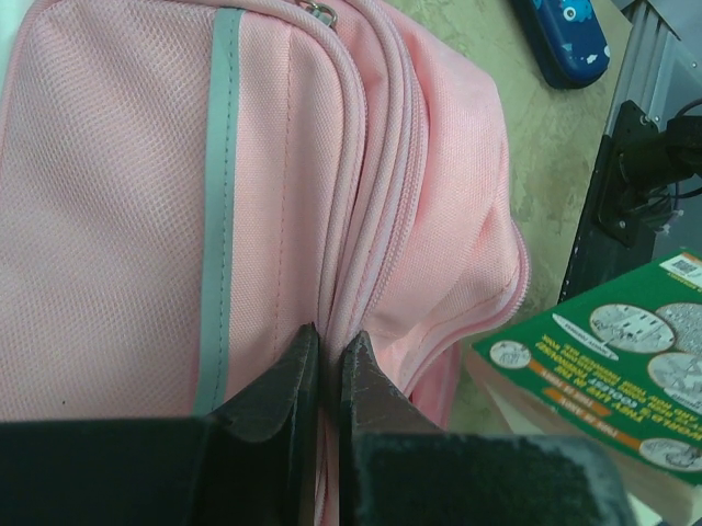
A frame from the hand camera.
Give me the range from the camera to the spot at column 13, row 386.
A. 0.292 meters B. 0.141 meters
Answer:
B.
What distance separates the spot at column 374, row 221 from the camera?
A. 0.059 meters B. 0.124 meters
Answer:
B.
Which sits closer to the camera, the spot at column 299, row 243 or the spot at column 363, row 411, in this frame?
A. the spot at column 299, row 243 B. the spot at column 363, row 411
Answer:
B.
